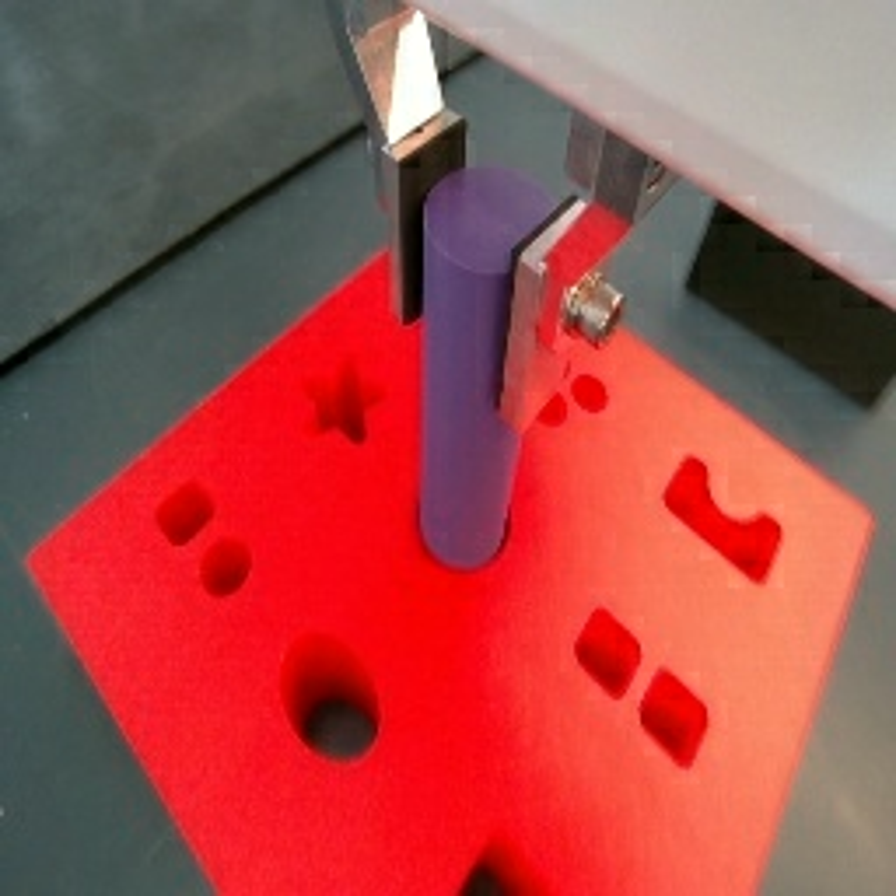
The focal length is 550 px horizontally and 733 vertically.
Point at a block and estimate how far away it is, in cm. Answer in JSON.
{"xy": [624, 698], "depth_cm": 17.6}
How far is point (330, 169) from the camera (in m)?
0.404
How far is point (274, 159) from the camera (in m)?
0.387
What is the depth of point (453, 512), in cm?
17.7
